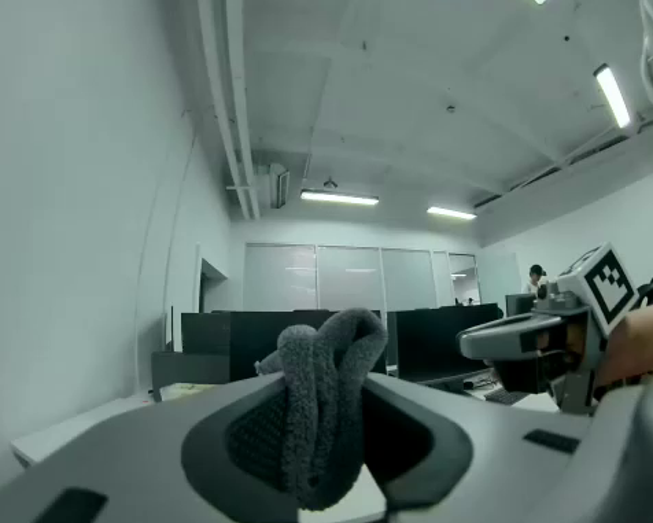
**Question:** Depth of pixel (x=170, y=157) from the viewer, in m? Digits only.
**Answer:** 1.24

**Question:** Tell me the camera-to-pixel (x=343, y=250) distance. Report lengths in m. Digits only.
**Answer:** 3.61

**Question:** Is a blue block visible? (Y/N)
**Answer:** N.

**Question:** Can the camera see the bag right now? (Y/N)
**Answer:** N.

